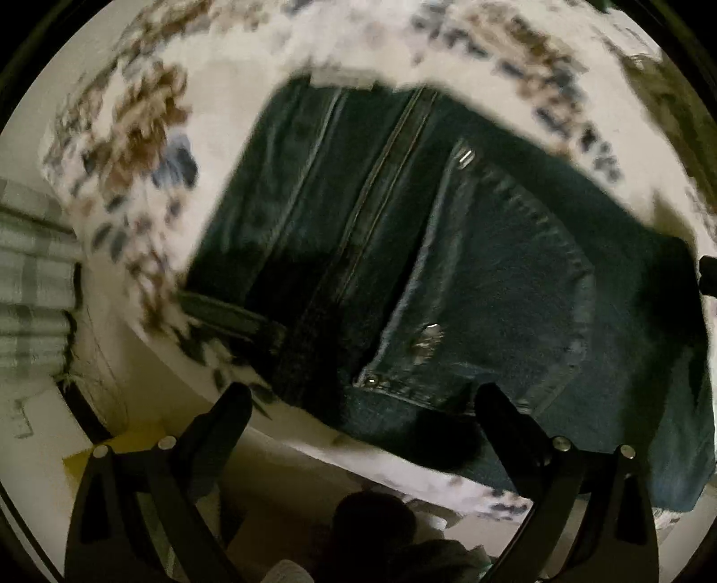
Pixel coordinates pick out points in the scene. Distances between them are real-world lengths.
<question>Please compute the straight-line distance between pixel <189, 242> and pixel <284, 343>. Reply in plain English.</question>
<answer>Just about 3.0 in.</answer>
<question>What is the distance between the camera and the dark blue denim pants at <448, 277>? Reply in plain English.</question>
<answer>Maybe 4.3 in.</answer>
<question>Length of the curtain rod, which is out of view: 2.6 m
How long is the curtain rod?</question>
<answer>2.6 m</answer>
<question>From this vantage point, how far off is pixel <451, 371>? Reply in plain English.</question>
<answer>It's about 4.3 in away.</answer>
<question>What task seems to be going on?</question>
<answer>Folding a pair of jeans</answer>
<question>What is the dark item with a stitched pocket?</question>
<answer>It is a pair of denim jeans.</answer>
<question>How far does the camera sit from pixel <417, 404>? Reply in plain English.</question>
<answer>It's 4.4 in away.</answer>
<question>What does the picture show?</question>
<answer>A pair of dark jeans lies folded on a floral-patterned surface, with black gripper fingers at the bottom of the view.</answer>
